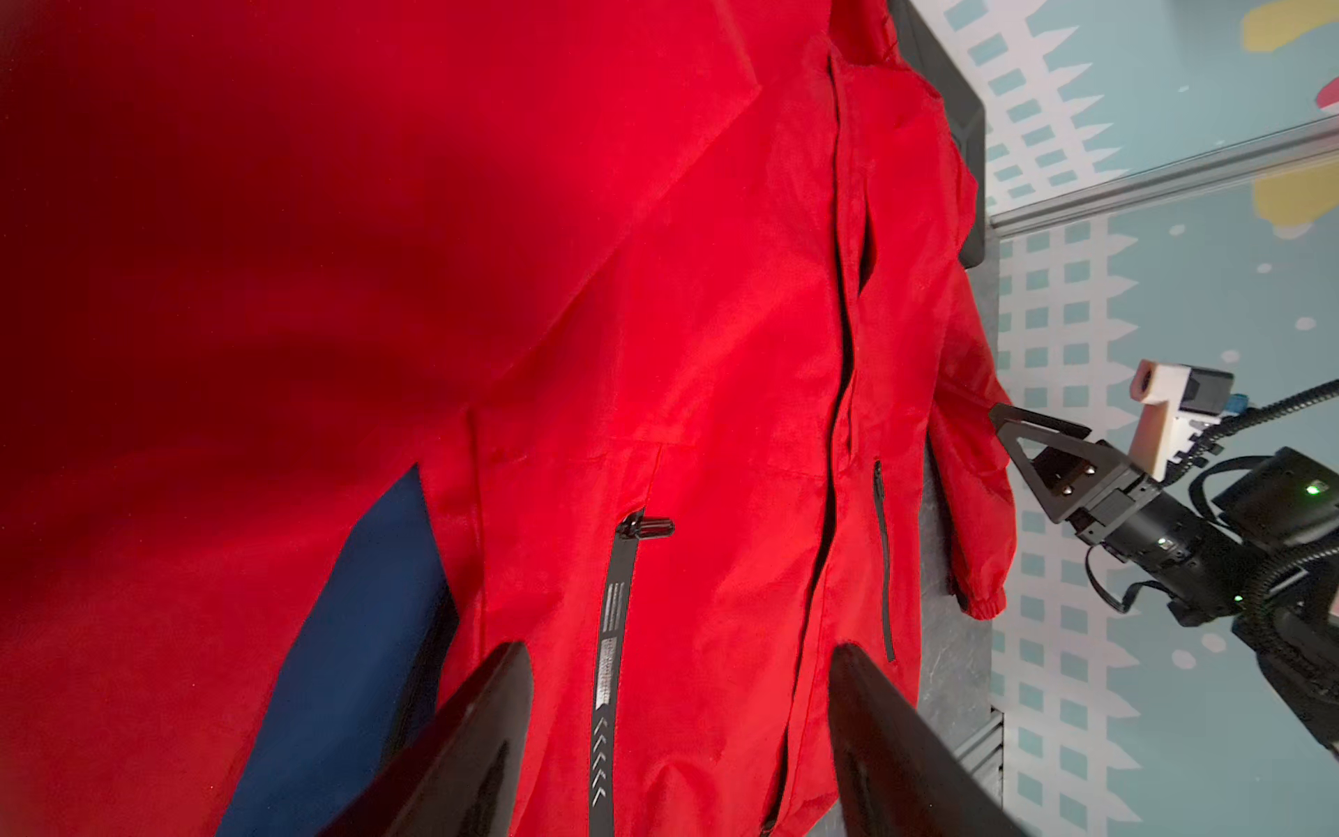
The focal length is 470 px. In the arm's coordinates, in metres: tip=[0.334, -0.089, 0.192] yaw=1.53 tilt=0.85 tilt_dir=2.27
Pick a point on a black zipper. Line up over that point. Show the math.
Black zipper: at (890, 585)
Going straight down, the gripper lands at: (511, 574)
Error right in the image ≈ 0.384 m
Error up in the image ≈ -0.087 m
Image right, in the arm's axes = (cos(yaw), sin(yaw)) = (cos(1.53), sin(1.53)) = (0.041, 0.999)
Image up, in the arm's axes = (-sin(yaw), cos(yaw)) = (-0.999, 0.041)
Move = error right × image right + error up × image up = 0.384 × (0.041, 0.999) + (-0.087) × (-0.999, 0.041) = (0.103, 0.380) m
New position = tip + move = (0.334, -0.089) + (0.103, 0.380) = (0.437, 0.291) m
Length of the move = √(0.103² + 0.380²) = 0.394 m
Lined up before moving (within 0.02 m)? 0.394 ≥ 0.02, so no
